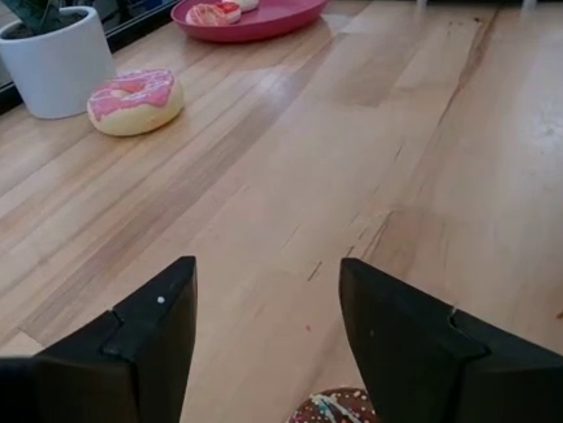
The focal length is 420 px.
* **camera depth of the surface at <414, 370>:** 7.4cm
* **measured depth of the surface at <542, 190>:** 25.2cm
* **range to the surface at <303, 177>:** 27.6cm
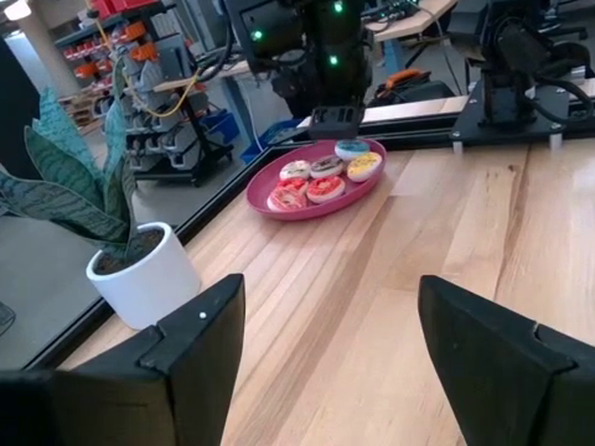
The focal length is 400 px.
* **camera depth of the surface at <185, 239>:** 55.4cm
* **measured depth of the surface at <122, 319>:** 43.3cm
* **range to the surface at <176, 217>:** 295.0cm
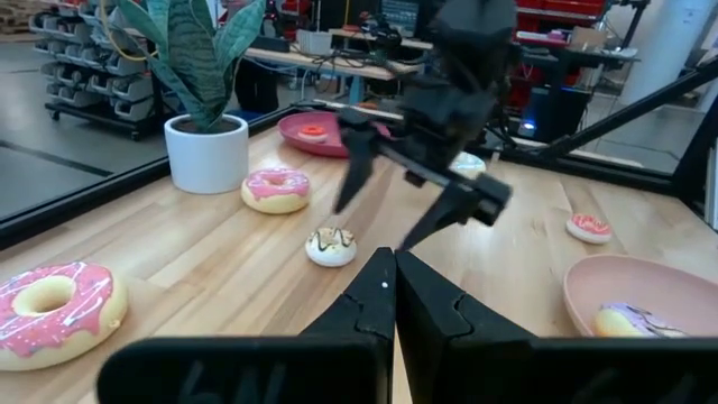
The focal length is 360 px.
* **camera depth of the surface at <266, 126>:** 67.8cm
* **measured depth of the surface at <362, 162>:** 34.6cm
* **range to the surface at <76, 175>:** 227.2cm
